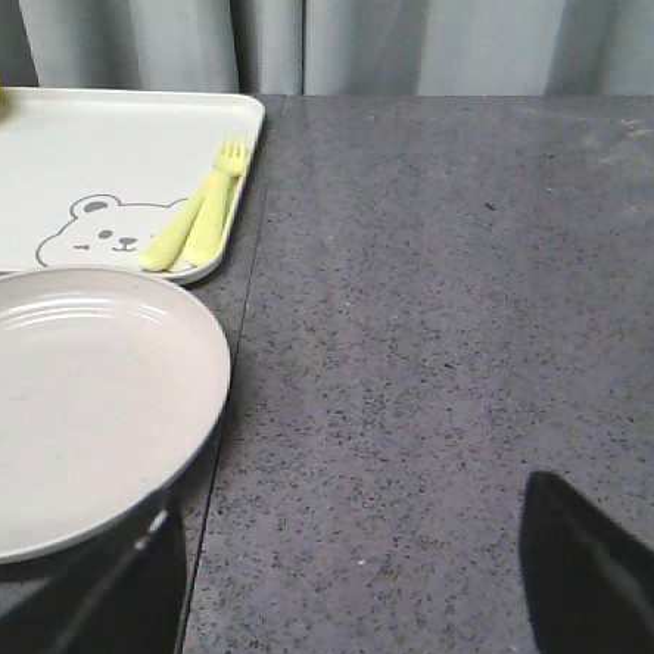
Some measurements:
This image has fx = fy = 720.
(1) How much approach distance remains between the fingertips and the plate located at (53,394)?
Solution: 261 millimeters forward.
(2) How far to the side of the end effector does the plate located at (53,394) lie?
Solution: 164 millimeters left, more or less.
